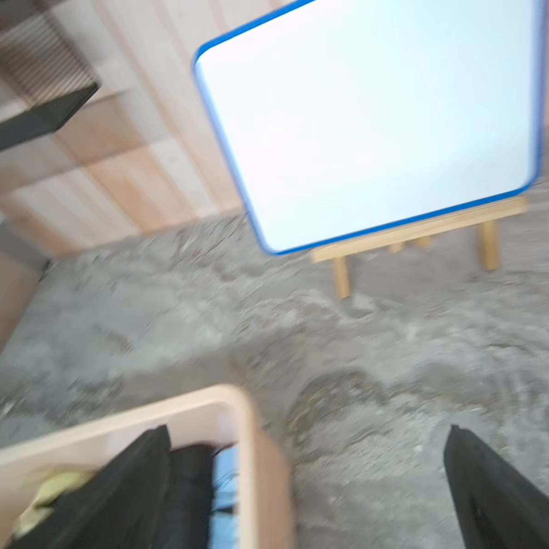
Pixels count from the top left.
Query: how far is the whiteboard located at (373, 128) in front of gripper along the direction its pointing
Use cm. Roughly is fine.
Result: 27
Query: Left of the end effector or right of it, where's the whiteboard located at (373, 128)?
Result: right
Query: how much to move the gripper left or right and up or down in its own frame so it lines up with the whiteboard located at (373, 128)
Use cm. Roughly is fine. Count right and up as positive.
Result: (6, 7)
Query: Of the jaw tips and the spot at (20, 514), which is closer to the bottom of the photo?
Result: the spot at (20, 514)
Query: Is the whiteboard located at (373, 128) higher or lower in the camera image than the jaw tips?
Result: higher
